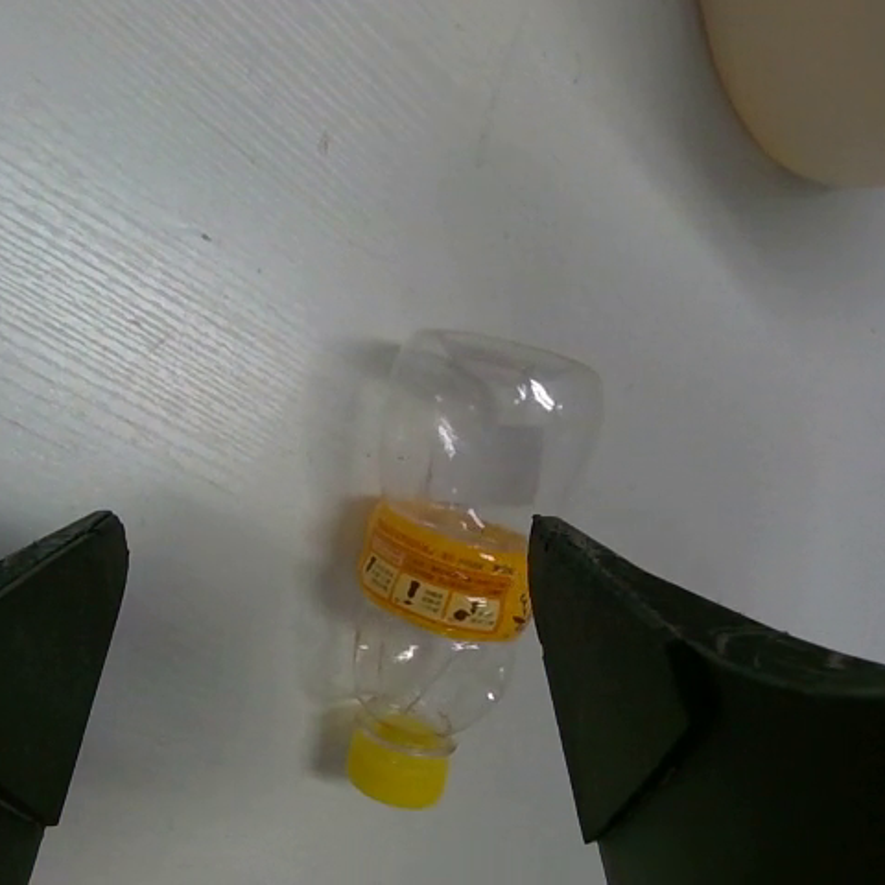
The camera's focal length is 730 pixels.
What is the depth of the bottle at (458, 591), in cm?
25.3
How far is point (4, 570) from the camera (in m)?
0.11
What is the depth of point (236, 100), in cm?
21.5
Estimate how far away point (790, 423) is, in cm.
37.4
